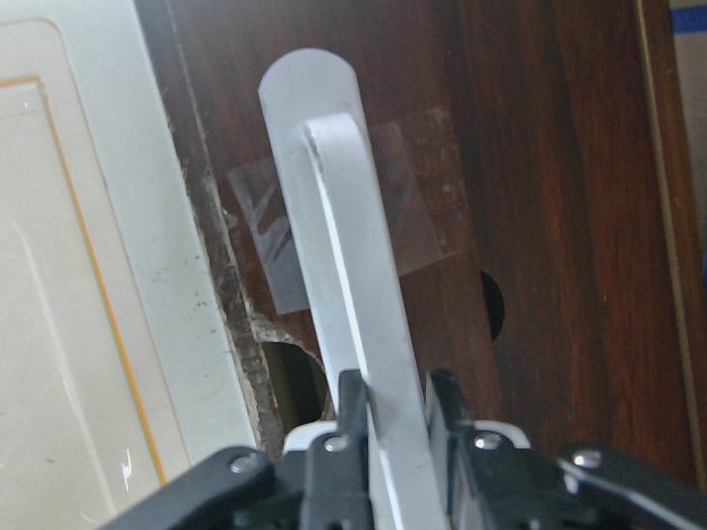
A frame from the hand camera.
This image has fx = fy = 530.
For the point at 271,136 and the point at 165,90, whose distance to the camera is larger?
The point at 165,90.
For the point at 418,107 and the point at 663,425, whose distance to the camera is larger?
The point at 663,425.
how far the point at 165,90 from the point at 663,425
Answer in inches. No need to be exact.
About 10 inches.
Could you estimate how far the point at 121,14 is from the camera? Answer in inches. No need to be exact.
About 7 inches.
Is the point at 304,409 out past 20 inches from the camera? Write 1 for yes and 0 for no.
0
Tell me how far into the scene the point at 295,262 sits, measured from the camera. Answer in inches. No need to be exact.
About 8 inches.
